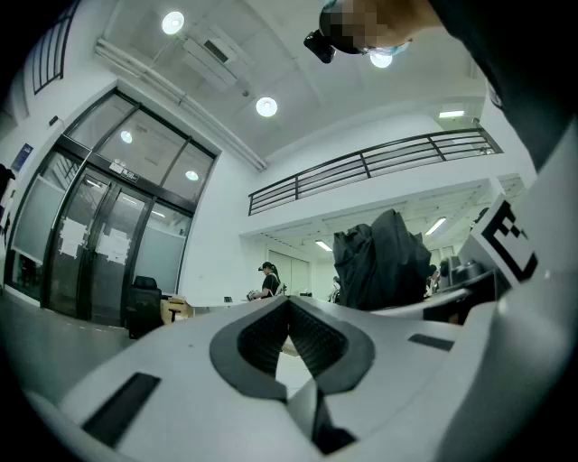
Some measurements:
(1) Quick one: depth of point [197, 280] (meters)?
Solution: Its depth is about 2.344 meters.
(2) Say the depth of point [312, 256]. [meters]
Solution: 6.642 meters.
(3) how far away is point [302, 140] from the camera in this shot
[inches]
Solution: I'd estimate 137.6 inches.
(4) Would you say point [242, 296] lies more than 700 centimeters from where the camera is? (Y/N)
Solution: N
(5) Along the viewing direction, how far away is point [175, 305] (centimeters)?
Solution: Depth: 167.5 centimeters.
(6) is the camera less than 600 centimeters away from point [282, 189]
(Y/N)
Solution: Y
